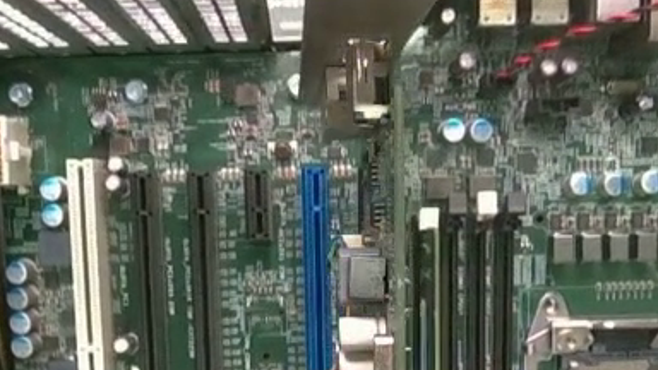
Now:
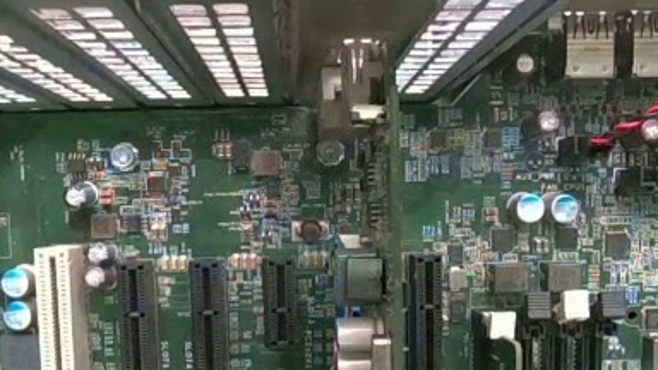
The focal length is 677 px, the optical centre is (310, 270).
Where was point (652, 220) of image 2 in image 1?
[554, 142]
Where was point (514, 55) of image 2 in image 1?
[440, 9]
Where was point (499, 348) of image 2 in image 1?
[427, 237]
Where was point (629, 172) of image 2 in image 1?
[533, 102]
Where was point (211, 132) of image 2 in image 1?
[204, 72]
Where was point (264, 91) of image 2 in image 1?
[244, 36]
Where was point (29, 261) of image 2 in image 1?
[62, 172]
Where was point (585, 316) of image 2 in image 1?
[494, 212]
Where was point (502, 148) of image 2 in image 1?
[434, 84]
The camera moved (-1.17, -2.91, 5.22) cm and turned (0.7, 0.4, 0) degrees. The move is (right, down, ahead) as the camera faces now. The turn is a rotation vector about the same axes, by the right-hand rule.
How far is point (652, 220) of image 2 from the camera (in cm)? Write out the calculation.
Match in image 1: (554, 142)
Lens distortion: small
Without the rotation = (554, 142) rotated by (-0.7, -0.4, 0) degrees = (548, 151)
Parallax in x = 548 - 652 = -104 px
Pixels from centre = 548 - 310 = 238 px
Depth = (focal length * move right - pixels from centre * move ahead) / parallax = (677 * (-1.17) - 238 * 5.22) / (-104) = (-792.09 - 1242.36) / (-104) = -2034.45 / (-104) = 19.6 cm
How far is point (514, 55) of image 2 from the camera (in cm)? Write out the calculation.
Match in image 1: (440, 9)
Lens distortion: small
Without the rotation = (440, 9) rotated by (-0.7, -0.4, 0) degrees = (435, 19)
Parallax in x = 435 - 514 = -79 px
Pixels from centre = 435 - 310 = 125 px
Depth = (focal length * move right - pixels from centre * move ahead) / parallax = (677 * (-1.17) - 125 * 5.22) / (-79) = (-792.09 - 652.5) / (-79) = -1444.59 / (-79) = 18.3 cm
